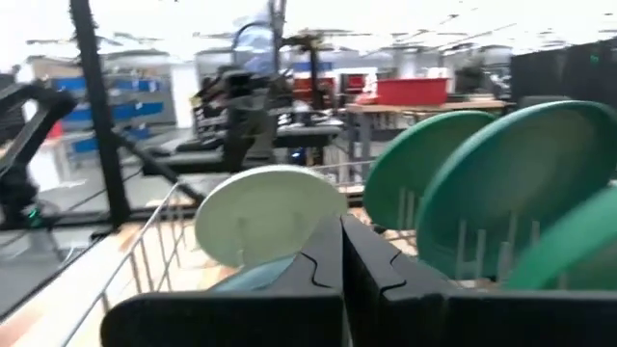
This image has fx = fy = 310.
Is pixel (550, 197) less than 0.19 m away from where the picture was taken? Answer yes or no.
no
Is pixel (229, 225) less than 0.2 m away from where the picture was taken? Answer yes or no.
no
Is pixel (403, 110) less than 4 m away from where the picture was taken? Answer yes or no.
yes
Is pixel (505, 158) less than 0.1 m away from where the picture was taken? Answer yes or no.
no
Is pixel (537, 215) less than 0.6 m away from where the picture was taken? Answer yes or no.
yes
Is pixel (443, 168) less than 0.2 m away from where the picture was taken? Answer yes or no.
no
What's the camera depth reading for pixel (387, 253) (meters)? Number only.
0.075
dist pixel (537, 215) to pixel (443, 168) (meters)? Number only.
0.197
